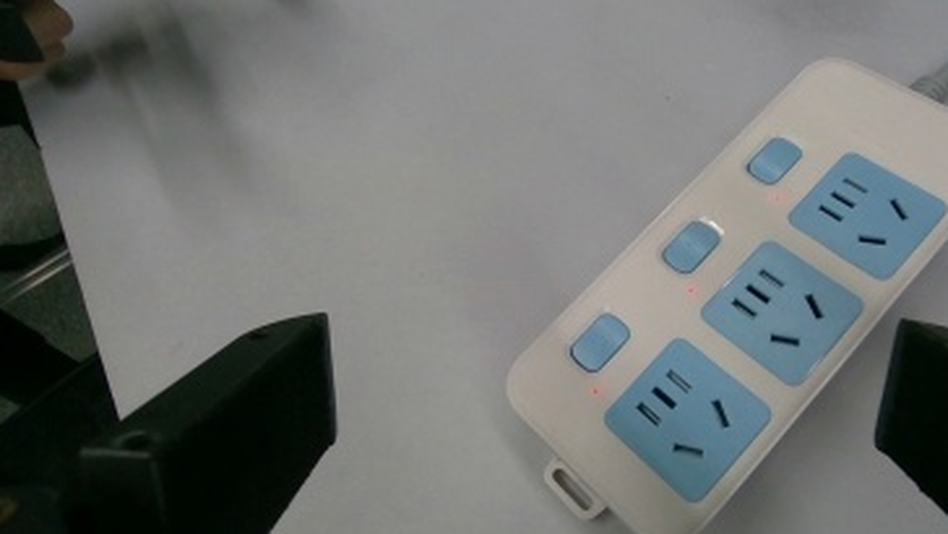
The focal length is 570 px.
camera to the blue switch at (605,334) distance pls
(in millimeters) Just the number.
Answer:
172
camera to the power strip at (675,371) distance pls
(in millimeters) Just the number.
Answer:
163
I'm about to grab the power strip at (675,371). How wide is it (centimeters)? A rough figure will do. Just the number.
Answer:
7
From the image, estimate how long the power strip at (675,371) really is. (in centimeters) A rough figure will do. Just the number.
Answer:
17
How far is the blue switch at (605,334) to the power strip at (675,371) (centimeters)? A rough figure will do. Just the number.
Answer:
2
